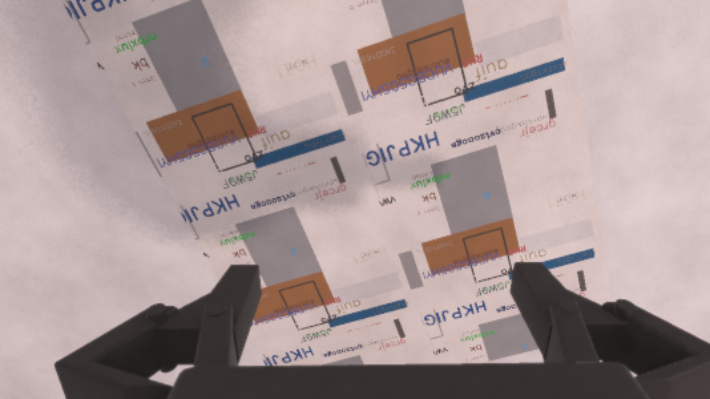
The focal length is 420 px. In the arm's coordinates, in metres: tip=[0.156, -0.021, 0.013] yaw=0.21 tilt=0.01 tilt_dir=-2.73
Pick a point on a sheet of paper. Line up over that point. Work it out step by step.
Sheet of paper: pixel (351, 117)
Where the gripper would land: (378, 171)
Gap right in the image ≈ -0.012 m
Gap up in the image ≈ 0.028 m
Image right, in the arm's axes = (cos(yaw), sin(yaw)) = (cos(0.21), sin(0.21)) = (0.978, 0.208)
Image up, in the arm's axes = (-sin(yaw), cos(yaw)) = (-0.208, 0.978)
Move = gap right · image right + gap up · image up = -0.012 · (0.978, 0.208) + 0.028 · (-0.208, 0.978) = (-0.018, 0.025) m
Target = tip + move = (0.156, -0.021) + (-0.018, 0.025) = (0.138, 0.004) m
Length of the move = √((-0.018)² + 0.025²) = 0.031 m
Lined up already (within 0.02 m)? 0.031 ≥ 0.02, so no
